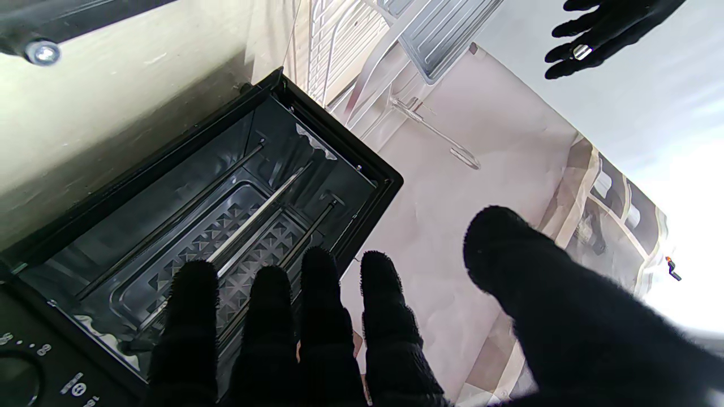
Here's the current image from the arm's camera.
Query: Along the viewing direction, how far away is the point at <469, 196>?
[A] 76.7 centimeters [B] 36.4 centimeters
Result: [A] 76.7 centimeters
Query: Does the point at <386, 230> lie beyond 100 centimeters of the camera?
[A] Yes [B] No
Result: [B] No
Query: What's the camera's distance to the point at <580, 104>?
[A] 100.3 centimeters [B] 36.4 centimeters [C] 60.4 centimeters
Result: [A] 100.3 centimeters
